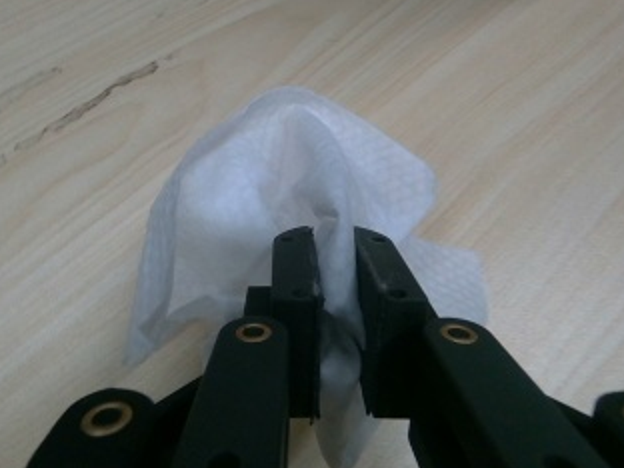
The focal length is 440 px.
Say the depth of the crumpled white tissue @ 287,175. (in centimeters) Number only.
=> 10
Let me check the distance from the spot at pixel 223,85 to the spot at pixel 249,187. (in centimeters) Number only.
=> 8
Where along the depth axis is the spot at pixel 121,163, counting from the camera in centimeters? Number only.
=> 15
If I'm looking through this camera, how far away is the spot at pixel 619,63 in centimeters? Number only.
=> 19
